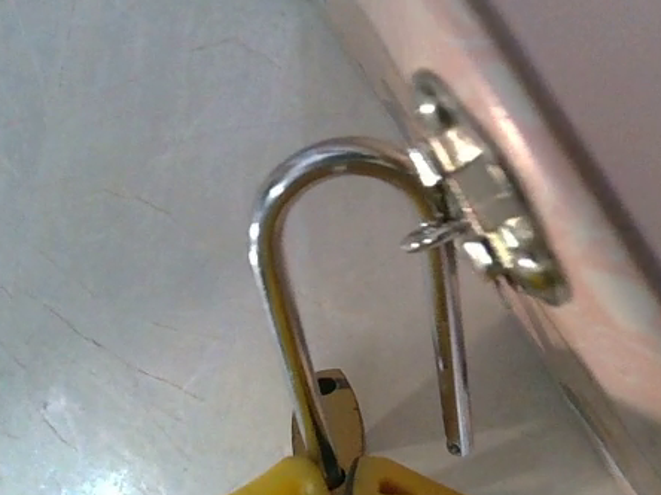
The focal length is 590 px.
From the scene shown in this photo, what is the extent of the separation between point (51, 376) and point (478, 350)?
99mm

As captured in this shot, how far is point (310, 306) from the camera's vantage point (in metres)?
0.129

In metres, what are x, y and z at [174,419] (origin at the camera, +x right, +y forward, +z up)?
(-0.036, 0.132, -0.040)

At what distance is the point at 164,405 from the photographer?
0.133 meters

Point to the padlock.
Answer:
(267, 265)

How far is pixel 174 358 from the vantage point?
13.3cm

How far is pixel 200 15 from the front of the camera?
5.33 inches

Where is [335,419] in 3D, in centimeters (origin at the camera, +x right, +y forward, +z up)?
(0.1, 10.5, -3.2)

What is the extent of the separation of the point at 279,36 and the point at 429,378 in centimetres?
8.2

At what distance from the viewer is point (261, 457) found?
129 millimetres

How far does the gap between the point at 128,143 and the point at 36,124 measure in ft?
0.079

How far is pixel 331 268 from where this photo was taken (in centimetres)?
12.9

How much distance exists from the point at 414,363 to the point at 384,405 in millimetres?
11

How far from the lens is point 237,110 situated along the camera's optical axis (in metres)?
0.133

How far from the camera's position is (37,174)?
14.0 centimetres

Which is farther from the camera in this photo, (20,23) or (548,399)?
(20,23)
